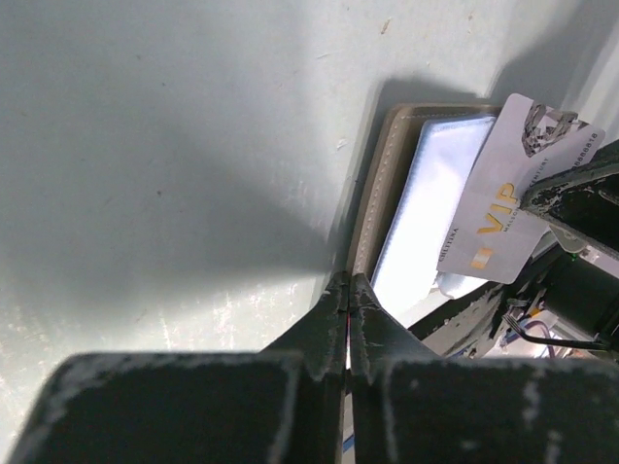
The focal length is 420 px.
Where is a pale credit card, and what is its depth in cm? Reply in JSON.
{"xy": [540, 143], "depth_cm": 18.1}
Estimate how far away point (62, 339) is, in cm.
9.0
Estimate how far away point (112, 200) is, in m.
0.083
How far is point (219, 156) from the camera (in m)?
0.095
